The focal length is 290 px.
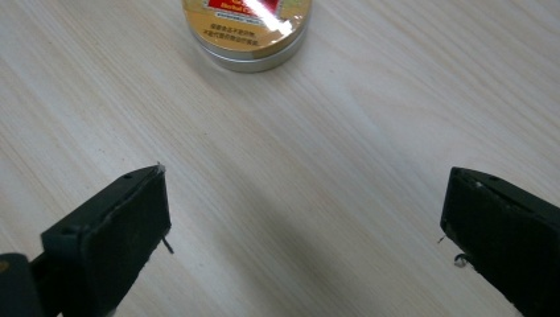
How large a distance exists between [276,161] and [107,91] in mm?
107

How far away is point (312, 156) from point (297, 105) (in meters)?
0.031

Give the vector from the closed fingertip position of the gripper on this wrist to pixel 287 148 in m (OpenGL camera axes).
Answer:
(-0.005, 0.012, -0.045)

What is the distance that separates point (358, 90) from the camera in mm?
165

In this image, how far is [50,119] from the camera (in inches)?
6.42

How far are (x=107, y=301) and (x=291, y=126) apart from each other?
0.387 feet

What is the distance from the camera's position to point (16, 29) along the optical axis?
0.574 feet

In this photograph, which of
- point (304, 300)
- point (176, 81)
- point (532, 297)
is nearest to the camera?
point (532, 297)

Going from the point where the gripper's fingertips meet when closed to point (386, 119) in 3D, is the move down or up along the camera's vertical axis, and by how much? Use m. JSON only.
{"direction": "up", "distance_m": 0.028}

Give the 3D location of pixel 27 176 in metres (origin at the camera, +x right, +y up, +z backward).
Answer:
(-0.138, -0.010, -0.156)

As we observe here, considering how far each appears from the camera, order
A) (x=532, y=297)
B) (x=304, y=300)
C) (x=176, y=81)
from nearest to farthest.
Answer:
(x=532, y=297)
(x=304, y=300)
(x=176, y=81)

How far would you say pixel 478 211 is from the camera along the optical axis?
0.254 ft

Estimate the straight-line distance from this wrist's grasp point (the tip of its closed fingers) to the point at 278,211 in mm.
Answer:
45

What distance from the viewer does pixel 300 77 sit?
166 mm

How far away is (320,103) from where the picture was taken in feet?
0.535

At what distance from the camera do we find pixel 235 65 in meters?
0.160

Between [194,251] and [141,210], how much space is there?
0.080 m

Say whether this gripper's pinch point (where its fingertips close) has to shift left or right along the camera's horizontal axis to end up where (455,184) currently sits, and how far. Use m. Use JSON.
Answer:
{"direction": "right", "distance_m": 0.043}

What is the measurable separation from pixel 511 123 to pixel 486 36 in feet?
0.182

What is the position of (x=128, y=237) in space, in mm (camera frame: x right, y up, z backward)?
(-37, -19, -70)

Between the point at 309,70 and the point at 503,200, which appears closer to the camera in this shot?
the point at 503,200

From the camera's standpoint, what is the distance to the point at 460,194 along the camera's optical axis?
0.083m

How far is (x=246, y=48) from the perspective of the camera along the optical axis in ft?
0.481

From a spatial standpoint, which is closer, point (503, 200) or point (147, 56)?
point (503, 200)

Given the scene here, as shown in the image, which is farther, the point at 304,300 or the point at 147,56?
the point at 147,56

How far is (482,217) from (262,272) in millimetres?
103

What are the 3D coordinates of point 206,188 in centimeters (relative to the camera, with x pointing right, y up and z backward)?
(-3.9, -1.6, -15.3)
